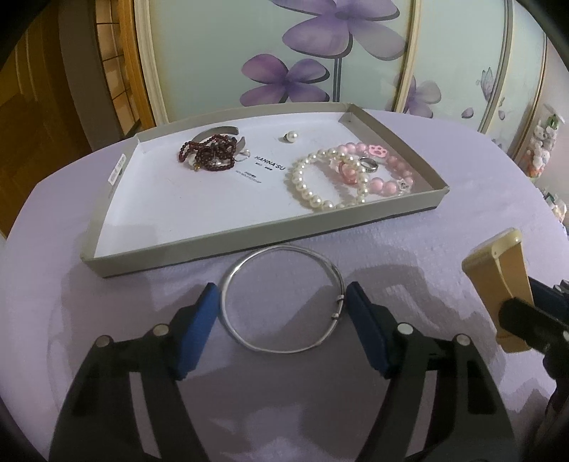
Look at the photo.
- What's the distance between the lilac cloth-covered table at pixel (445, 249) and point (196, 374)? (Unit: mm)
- roughly 198 mm
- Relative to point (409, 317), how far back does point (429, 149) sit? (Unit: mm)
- Point (429, 149) is farther by 136 mm.
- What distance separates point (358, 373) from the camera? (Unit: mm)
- Around 95 mm.
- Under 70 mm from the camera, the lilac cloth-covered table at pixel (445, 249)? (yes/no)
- no
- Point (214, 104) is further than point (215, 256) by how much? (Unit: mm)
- That's about 412 mm.
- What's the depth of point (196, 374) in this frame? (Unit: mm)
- That's 93 mm.
